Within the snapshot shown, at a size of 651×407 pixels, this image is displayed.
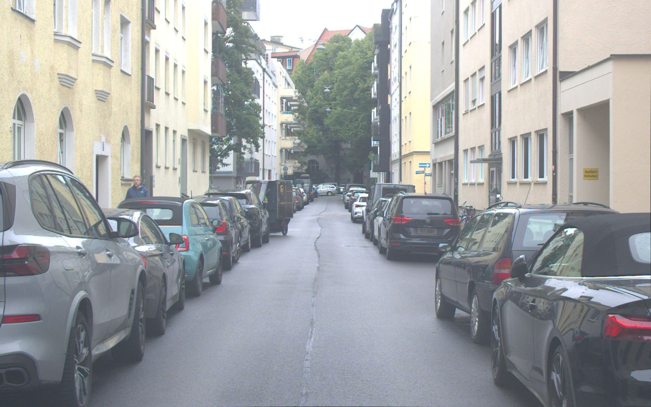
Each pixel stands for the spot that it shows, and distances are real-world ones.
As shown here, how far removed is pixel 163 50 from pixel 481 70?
12.4m

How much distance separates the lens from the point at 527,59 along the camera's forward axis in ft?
115

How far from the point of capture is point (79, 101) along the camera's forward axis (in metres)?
27.3

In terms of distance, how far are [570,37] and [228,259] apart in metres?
11.7

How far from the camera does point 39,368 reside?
6962 mm

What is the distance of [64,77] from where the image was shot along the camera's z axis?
1013 inches

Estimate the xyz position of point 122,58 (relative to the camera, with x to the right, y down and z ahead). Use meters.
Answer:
(-5.54, -3.85, 32.07)

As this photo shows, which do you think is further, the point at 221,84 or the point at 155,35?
the point at 221,84

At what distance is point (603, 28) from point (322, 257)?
8.52 meters

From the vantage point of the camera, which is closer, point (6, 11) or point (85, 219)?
point (85, 219)

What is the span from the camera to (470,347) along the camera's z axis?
11850 mm

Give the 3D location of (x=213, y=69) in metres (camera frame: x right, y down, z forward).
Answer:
(-5.03, -5.91, 53.01)

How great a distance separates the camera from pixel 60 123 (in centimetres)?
2553

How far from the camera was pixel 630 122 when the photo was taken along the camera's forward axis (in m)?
22.3

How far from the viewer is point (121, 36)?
3196 centimetres

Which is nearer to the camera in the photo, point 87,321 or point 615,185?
point 87,321

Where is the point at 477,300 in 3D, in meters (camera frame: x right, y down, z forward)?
(1.63, 1.06, 12.31)

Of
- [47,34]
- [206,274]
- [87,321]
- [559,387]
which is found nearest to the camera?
[559,387]

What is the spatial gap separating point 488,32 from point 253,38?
80.4 feet

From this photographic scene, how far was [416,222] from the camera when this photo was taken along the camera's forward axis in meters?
27.3

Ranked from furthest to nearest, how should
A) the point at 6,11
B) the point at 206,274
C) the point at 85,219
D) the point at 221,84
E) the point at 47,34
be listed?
the point at 221,84 → the point at 47,34 → the point at 6,11 → the point at 206,274 → the point at 85,219

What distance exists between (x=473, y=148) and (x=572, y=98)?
1982cm

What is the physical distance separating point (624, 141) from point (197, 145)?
3097 centimetres
